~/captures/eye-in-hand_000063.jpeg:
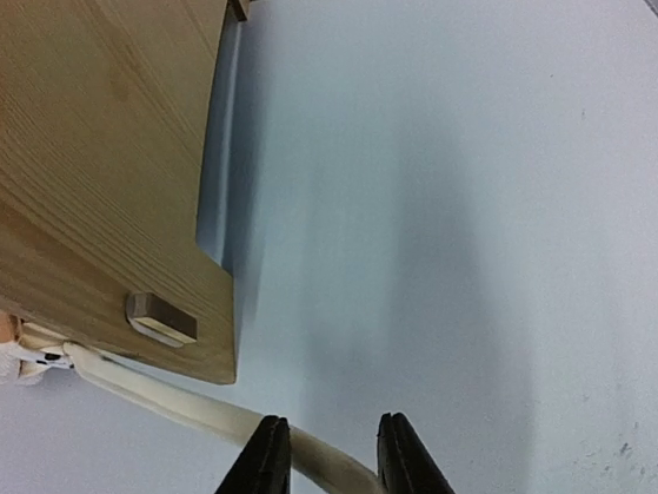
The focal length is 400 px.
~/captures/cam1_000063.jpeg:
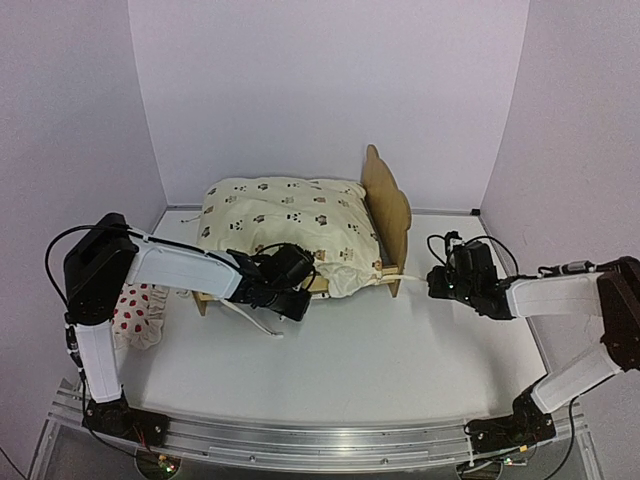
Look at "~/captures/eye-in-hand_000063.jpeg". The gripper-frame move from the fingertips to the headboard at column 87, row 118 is 86 millimetres left, 68 millimetres up and 64 millimetres forward.
